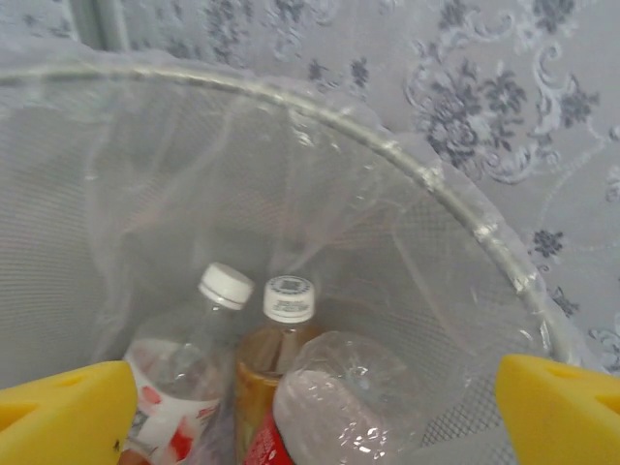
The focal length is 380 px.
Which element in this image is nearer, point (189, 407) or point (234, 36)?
point (189, 407)

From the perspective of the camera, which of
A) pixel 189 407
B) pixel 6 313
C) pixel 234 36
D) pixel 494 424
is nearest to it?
pixel 494 424

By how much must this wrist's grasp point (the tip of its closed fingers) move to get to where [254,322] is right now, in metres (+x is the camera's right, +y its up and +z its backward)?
(-0.038, -0.022, -0.150)

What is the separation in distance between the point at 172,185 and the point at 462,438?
0.570 ft

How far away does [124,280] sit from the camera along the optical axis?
24.0 cm

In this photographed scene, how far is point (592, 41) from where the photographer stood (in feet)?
0.38

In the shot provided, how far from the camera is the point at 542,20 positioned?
12.2 cm

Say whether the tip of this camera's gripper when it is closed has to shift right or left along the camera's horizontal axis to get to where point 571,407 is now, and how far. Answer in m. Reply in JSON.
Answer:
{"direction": "right", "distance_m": 0.046}

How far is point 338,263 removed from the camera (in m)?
0.21

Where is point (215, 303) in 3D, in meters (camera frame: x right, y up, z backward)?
(-0.062, -0.046, -0.245)

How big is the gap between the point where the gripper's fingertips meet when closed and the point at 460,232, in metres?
0.08

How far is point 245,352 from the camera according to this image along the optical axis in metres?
0.22

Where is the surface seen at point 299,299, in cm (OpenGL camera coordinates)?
(-0.7, -3.8, -21.8)

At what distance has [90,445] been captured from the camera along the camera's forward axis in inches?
3.04

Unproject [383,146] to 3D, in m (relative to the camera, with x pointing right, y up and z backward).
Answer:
(0.028, 0.034, -0.149)

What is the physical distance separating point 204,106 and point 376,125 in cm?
7.1

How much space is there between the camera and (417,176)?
14.7cm

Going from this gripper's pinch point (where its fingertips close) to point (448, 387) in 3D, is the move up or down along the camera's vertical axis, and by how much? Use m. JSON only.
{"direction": "down", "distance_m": 0.031}

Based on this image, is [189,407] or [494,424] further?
[189,407]

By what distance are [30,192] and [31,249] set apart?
3.5cm

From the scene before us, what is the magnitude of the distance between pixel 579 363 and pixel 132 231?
0.21 metres

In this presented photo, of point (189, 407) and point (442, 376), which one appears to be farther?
point (189, 407)

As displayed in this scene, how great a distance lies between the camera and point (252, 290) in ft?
0.81

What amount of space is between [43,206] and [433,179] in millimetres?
171

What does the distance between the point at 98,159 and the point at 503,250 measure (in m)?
0.17

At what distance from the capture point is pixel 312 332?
228 mm

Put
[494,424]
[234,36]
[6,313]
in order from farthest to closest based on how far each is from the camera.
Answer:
[234,36]
[6,313]
[494,424]
